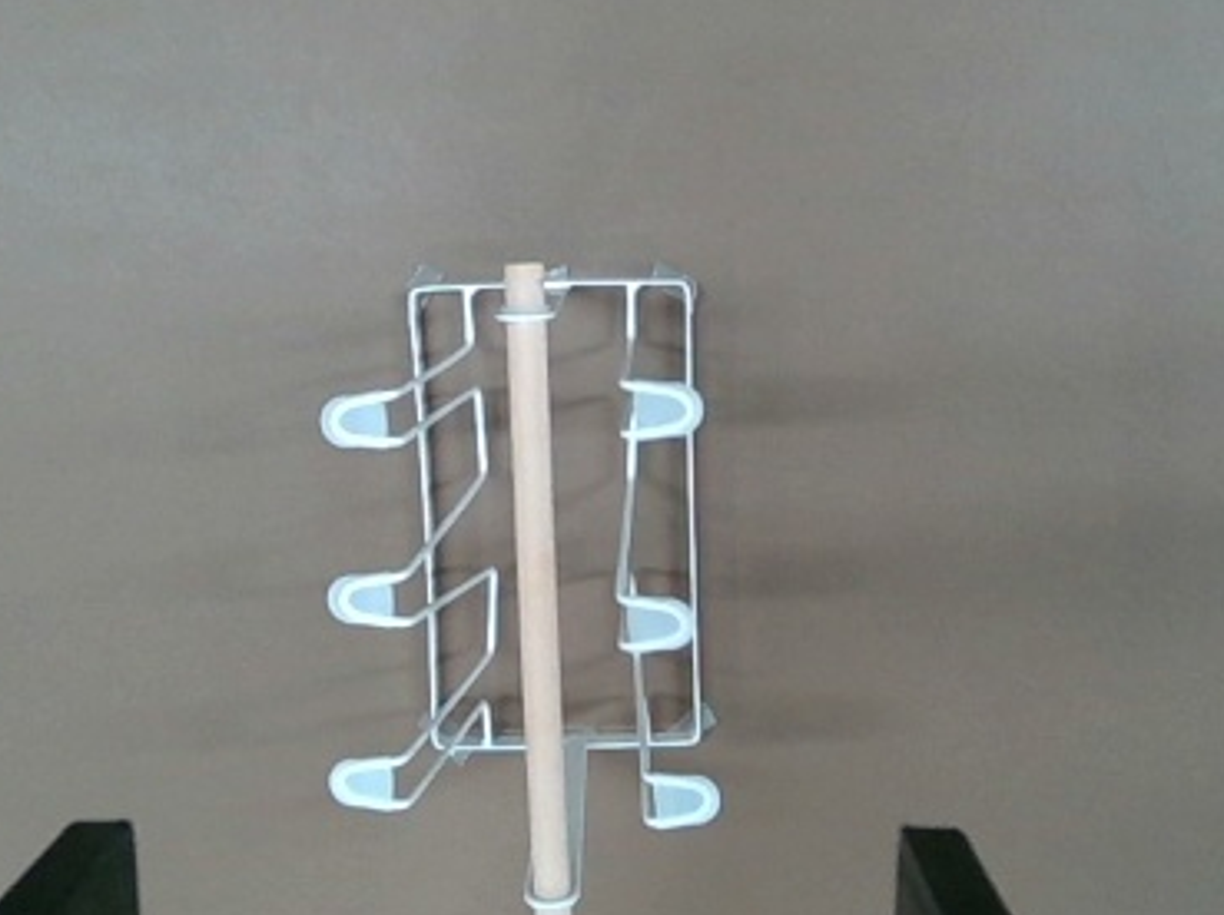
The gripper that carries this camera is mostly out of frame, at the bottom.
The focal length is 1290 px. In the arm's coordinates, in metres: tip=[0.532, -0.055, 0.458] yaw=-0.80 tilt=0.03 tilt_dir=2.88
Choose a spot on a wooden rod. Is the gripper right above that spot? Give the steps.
Wooden rod: pixel (525, 273)
Where the gripper would land: (601, 449)
Error right in the picture ≈ -0.020 m
Error up in the picture ≈ 0.083 m
Picture right, in the arm's axes = (cos(yaw), sin(yaw)) = (cos(-0.80), sin(-0.80)) = (0.697, -0.717)
Picture up, in the arm's axes = (-sin(yaw), cos(yaw)) = (0.717, 0.697)
Move = error right * picture right + error up * picture up = -0.020 * (0.697, -0.717) + 0.083 * (0.717, 0.697) = (0.046, 0.072) m
New position = tip + move = (0.532, -0.055) + (0.046, 0.072) = (0.578, 0.017) m
Length of the move = sqrt(0.046^2 + 0.072^2) = 0.085 m
Lined up (within 0.02 m)? 0.085 >= 0.02, so no
